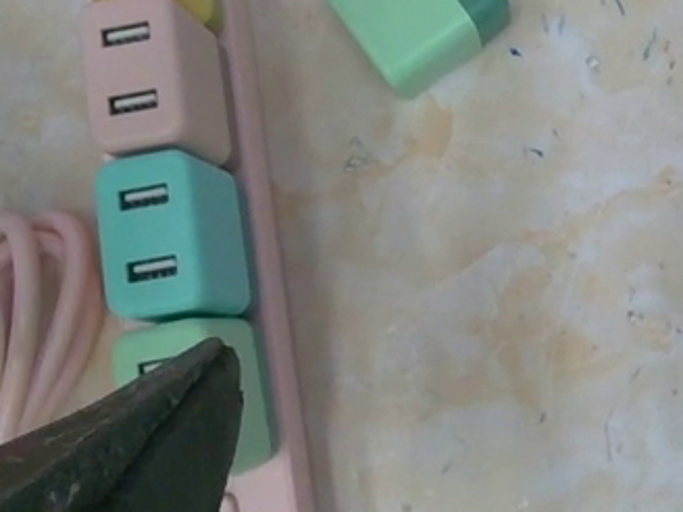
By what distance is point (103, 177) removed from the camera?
0.235 m

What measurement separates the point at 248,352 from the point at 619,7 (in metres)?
0.161

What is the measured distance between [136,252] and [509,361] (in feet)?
0.389

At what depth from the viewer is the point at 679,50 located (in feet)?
0.914

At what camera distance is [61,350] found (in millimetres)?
282

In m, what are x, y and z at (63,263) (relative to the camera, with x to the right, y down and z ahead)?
(-0.083, 0.002, 0.295)

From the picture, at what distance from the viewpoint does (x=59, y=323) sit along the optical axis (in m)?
0.282

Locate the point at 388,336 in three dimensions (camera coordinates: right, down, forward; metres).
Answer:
(0.016, 0.025, 0.290)

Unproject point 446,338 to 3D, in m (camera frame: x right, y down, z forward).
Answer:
(0.034, 0.026, 0.286)

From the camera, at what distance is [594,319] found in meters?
0.277

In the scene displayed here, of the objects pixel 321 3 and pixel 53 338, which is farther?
pixel 321 3

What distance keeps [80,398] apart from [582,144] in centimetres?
17.5

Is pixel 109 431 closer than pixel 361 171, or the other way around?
pixel 109 431

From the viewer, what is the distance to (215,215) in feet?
0.793

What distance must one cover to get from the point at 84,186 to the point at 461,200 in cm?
12.5

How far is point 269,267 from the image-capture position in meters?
0.285

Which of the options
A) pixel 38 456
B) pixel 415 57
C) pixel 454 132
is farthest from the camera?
pixel 454 132

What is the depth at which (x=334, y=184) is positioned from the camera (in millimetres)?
299

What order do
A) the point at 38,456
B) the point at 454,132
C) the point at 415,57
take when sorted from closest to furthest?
the point at 38,456 → the point at 415,57 → the point at 454,132

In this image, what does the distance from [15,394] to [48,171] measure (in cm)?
7.8

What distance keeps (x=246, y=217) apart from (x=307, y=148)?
0.140ft

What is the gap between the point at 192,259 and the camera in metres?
0.227

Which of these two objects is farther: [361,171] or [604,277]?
[361,171]
